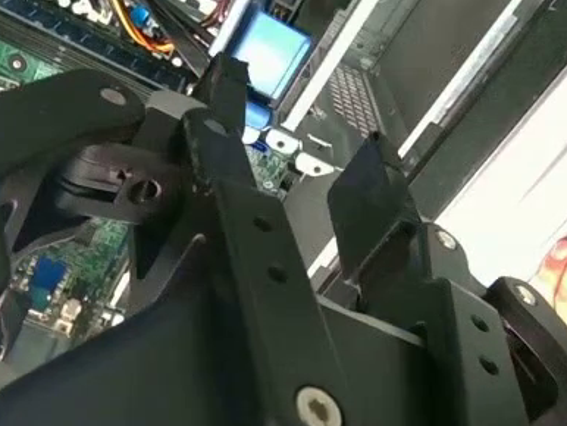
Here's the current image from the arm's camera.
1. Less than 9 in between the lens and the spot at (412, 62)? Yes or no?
no
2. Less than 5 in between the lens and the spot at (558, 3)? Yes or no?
no
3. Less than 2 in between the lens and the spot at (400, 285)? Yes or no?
no
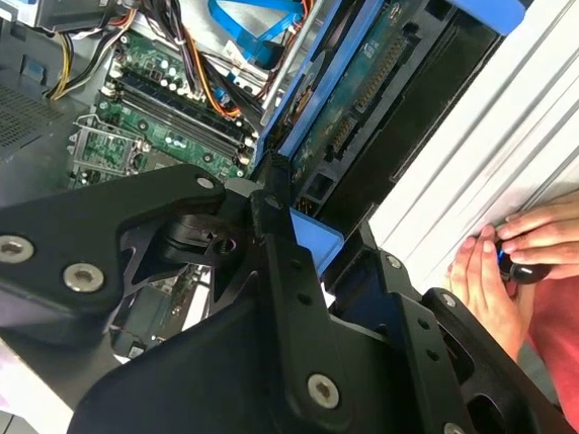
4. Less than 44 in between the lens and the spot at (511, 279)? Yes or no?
yes
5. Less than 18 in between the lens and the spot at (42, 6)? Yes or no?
yes
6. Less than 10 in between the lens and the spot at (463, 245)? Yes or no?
no
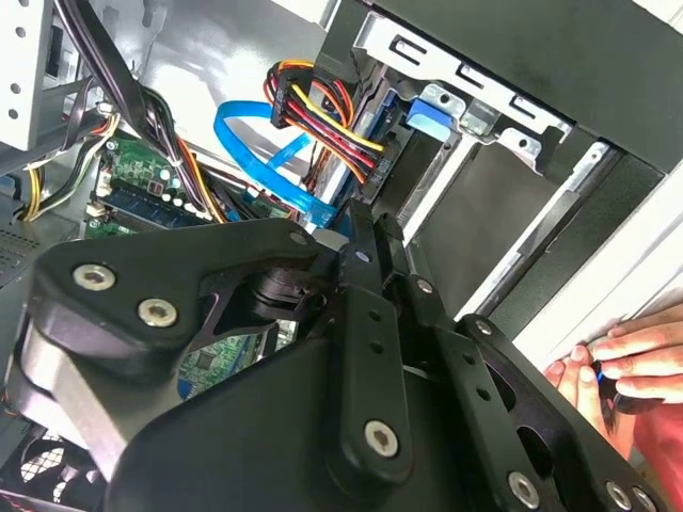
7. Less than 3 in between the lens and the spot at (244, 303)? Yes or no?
no
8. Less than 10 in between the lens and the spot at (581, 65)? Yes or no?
yes
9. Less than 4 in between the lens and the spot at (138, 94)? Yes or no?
no
